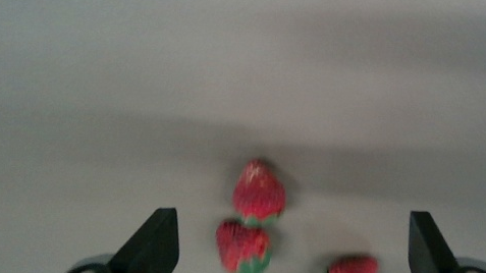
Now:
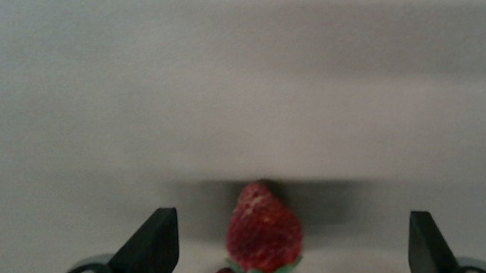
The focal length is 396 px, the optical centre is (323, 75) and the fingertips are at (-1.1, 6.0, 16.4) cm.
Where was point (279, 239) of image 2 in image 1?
[269, 199]
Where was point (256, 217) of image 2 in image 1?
[254, 182]
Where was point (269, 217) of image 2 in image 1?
[264, 183]
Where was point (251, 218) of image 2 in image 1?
[251, 183]
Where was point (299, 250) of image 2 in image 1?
[282, 207]
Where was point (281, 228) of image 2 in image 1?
[272, 192]
